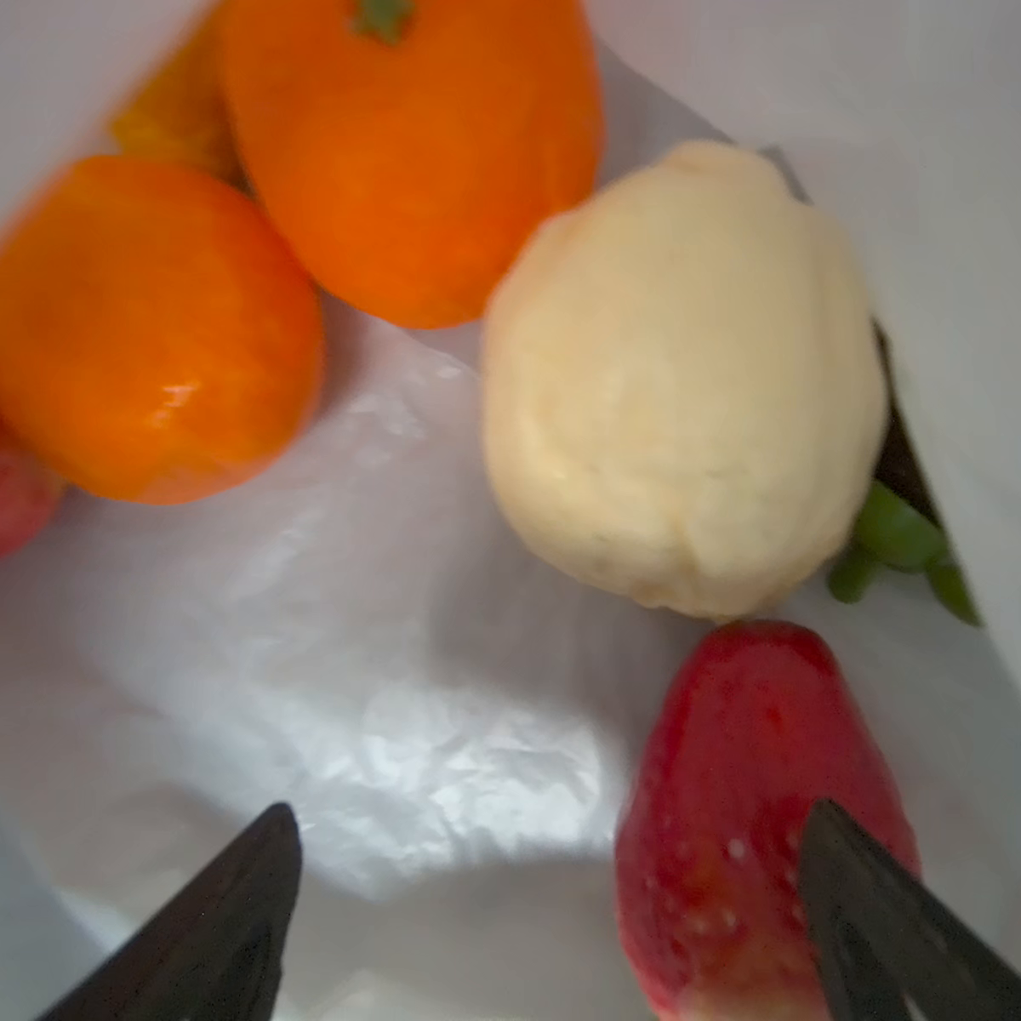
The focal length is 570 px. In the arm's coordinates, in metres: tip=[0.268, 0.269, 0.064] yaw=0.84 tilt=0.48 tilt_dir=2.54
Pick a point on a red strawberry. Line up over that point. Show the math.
Red strawberry: pixel (746, 796)
Where the gripper would land: (559, 724)
Error right in the picture ≈ 0.035 m
Error up in the picture ≈ 0.002 m
Picture right, in the arm's axes = (cos(yaw), sin(yaw)) = (cos(0.84), sin(0.84)) = (0.667, 0.745)
Picture up, in the arm's axes = (-sin(yaw), cos(yaw)) = (-0.745, 0.667)
Move = error right × picture right + error up × picture up = 0.035 × (0.667, 0.745) + 0.002 × (-0.745, 0.667) = (0.022, 0.027) m
Goal = tip + move = (0.268, 0.269) + (0.022, 0.027) = (0.290, 0.296) m
Length of the move = √(0.022² + 0.027²) = 0.035 m
Lined up already (within 0.02 m)? 0.035 ≥ 0.02, so no
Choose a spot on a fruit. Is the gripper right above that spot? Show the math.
Fruit: pixel (410, 160)
Where the gripper would land: (559, 724)
Error right in the picture ≈ -0.022 m
Error up in the picture ≈ 0.104 m
Picture right, in the arm's axes = (cos(yaw), sin(yaw)) = (cos(0.84), sin(0.84)) = (0.667, 0.745)
Picture up, in the arm's axes = (-sin(yaw), cos(yaw)) = (-0.745, 0.667)
Move = error right × picture right + error up × picture up = -0.022 × (0.667, 0.745) + 0.104 × (-0.745, 0.667) = (-0.092, 0.053) m
Goal = tip + move = (0.268, 0.269) + (-0.092, 0.053) = (0.176, 0.322) m
Length of the move = √((-0.092)² + 0.053²) = 0.106 m
Lined up (within 0.02 m)? 0.106 ≥ 0.02, so no
